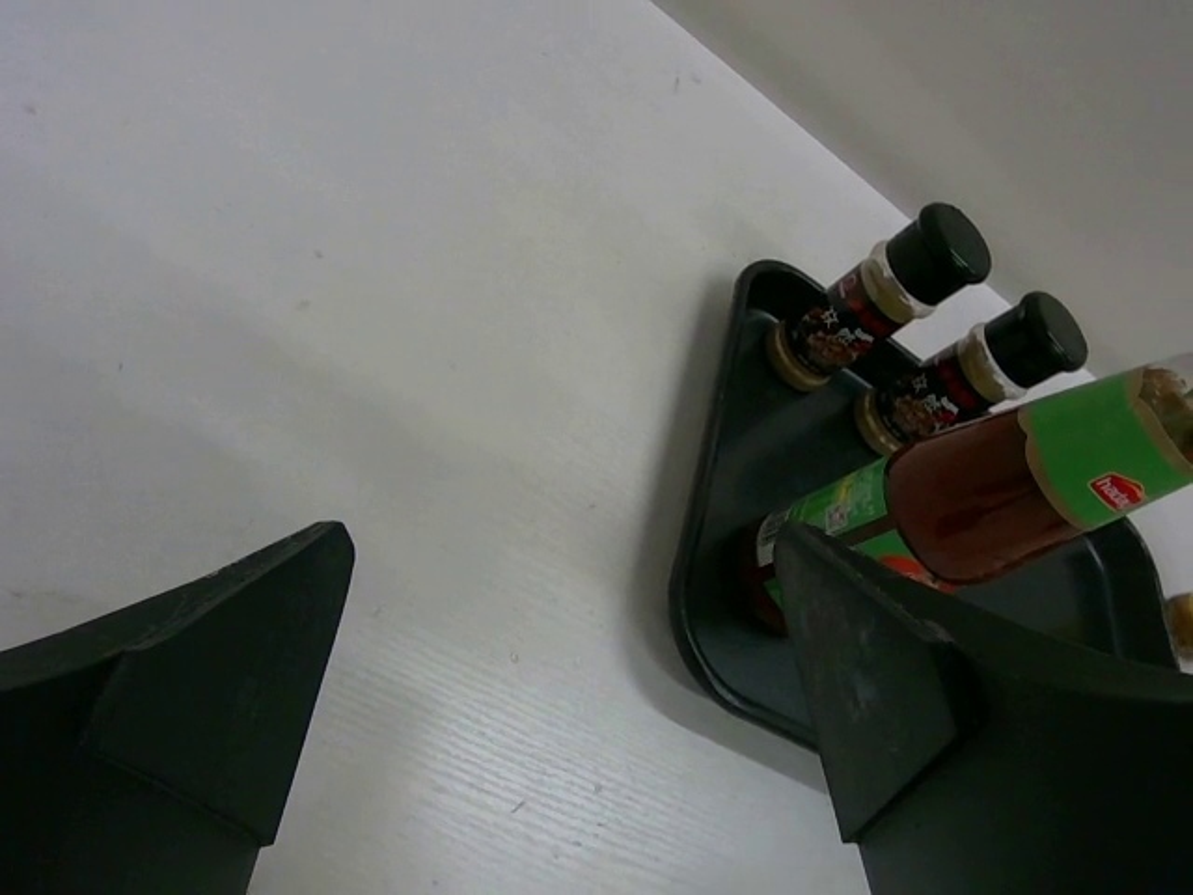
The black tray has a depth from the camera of 36 cm.
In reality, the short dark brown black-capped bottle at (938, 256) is 4 cm wide.
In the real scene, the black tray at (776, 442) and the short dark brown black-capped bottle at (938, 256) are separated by 11 cm, point to point.
